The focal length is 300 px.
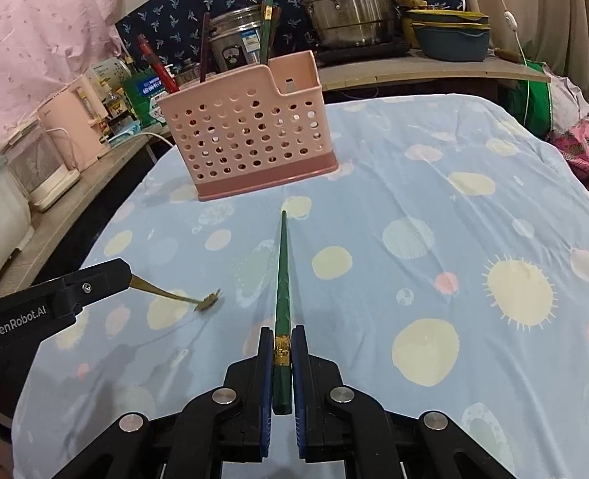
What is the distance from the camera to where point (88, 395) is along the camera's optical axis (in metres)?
0.200

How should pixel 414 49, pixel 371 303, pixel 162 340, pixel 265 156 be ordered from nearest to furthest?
pixel 371 303
pixel 162 340
pixel 265 156
pixel 414 49

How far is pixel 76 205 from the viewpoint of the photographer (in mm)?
448

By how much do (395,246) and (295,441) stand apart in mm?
169

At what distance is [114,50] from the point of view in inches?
39.21

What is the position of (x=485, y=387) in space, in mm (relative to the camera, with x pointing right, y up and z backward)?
(118, -87, -140)

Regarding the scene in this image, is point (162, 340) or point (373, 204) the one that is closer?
point (162, 340)

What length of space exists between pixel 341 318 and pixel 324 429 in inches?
5.78

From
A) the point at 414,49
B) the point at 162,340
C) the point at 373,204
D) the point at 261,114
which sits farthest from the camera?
the point at 414,49

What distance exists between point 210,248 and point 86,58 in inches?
47.47

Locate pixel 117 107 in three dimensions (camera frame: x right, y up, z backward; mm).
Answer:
(-641, 500, -891)

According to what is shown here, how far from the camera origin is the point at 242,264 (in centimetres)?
27.4

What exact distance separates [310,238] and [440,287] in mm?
124

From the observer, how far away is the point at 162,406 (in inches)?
7.21

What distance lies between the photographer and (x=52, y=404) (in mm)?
195

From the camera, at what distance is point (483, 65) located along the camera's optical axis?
561 mm

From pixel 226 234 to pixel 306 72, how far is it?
21.8 cm

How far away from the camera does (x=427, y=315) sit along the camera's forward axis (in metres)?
0.189

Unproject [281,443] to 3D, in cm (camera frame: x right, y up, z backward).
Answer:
(-0.7, -12.1, -15.0)

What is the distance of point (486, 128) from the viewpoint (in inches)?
14.26

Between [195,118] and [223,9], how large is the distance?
1027 millimetres

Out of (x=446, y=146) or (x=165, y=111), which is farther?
(x=446, y=146)

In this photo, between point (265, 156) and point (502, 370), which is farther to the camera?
point (265, 156)
